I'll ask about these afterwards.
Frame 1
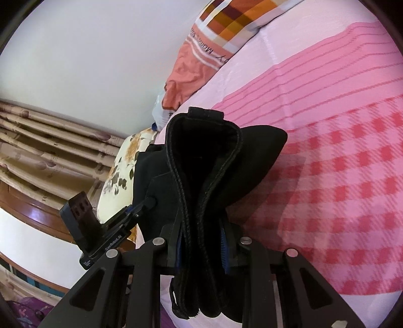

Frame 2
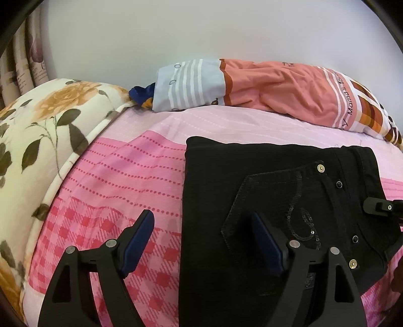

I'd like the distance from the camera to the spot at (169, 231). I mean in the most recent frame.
0.143 m.
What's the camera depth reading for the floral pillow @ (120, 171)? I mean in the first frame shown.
0.787 m.
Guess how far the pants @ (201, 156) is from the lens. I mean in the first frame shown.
0.123 m.
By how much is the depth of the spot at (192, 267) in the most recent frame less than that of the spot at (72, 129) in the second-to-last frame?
0.776 m.
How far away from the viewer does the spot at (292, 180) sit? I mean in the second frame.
0.131 m.
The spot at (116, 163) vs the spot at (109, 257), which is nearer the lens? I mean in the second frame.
The spot at (109, 257).
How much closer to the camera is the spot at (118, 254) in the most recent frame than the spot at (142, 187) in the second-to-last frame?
0.184 m.
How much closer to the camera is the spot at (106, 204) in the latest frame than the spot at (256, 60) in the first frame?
0.065 m.
